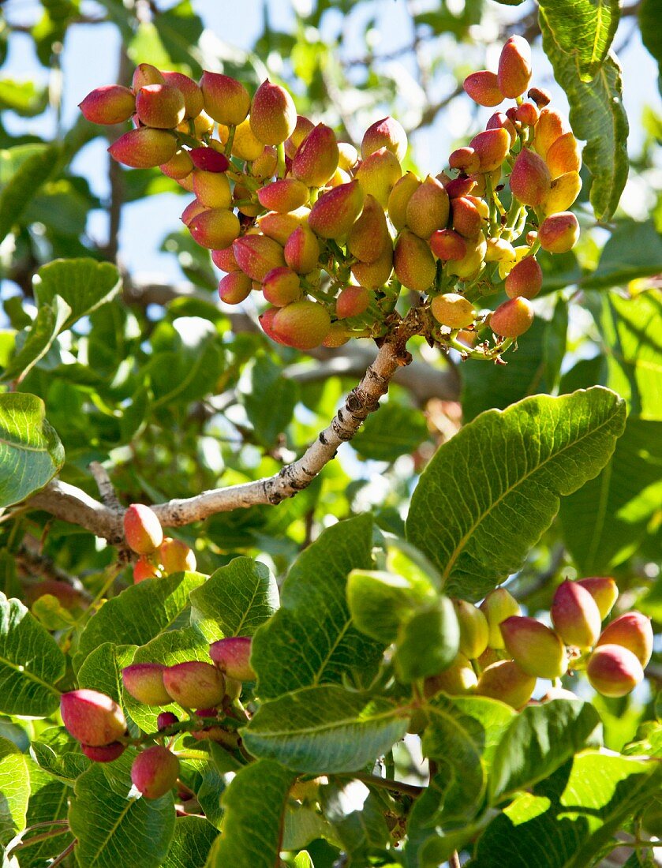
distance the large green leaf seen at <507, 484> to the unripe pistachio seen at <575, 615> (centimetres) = 5.7
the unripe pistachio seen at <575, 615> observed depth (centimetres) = 44.2
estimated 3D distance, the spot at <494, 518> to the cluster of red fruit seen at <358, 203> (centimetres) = 11.8
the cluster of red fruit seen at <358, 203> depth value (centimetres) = 48.9
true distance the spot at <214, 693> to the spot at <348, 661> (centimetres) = 4.7
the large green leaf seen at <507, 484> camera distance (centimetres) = 48.0
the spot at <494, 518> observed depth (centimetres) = 48.2
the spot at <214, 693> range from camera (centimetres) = 46.5
